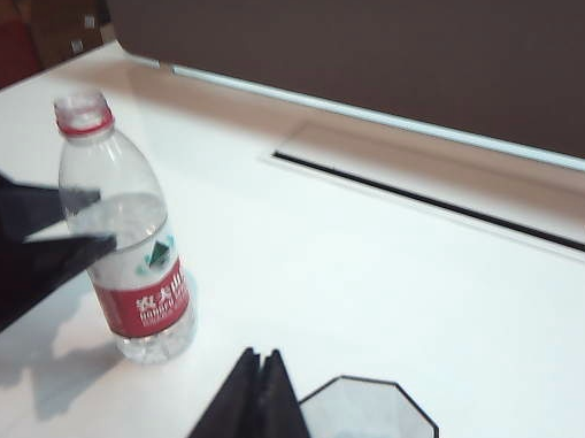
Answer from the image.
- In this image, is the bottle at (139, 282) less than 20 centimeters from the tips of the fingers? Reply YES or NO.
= NO
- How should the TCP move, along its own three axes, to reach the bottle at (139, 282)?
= 11.3 centimeters to the left, 16.9 centimeters down, 19.8 centimeters forward
